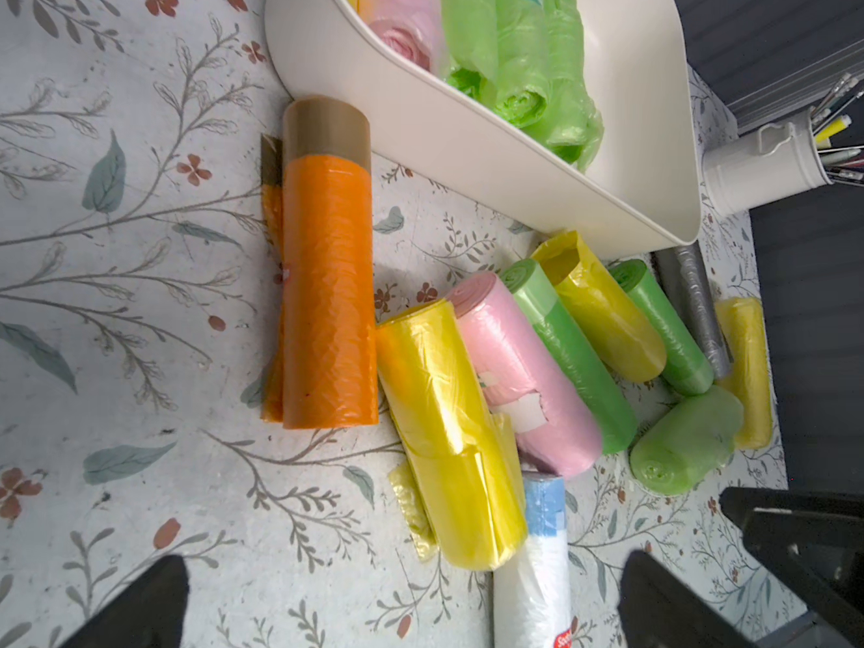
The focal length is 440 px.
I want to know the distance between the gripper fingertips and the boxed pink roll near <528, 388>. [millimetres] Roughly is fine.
177 millimeters
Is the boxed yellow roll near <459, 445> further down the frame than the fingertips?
no
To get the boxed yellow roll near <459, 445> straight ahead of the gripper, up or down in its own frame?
down
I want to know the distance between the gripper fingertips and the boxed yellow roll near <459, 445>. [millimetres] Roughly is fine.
123 millimeters
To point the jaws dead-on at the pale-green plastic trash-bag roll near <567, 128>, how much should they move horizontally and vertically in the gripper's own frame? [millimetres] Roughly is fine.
right: 122 millimeters and up: 65 millimeters
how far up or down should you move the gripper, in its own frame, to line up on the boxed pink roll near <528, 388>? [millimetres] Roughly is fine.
down: 57 millimeters
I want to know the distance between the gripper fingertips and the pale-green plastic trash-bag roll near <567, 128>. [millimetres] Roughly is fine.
314 millimeters
